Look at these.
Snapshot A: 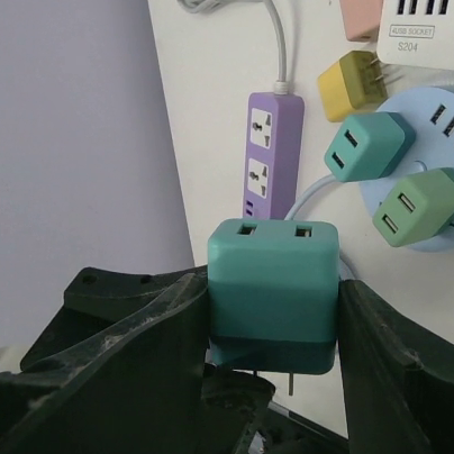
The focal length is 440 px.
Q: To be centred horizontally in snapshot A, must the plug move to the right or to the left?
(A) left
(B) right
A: (A)
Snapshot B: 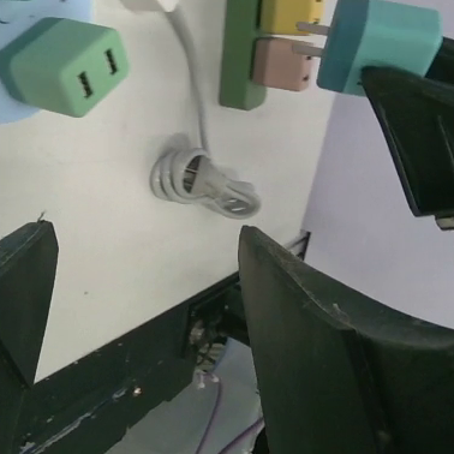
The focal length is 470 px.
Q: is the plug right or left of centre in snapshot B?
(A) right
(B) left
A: (B)
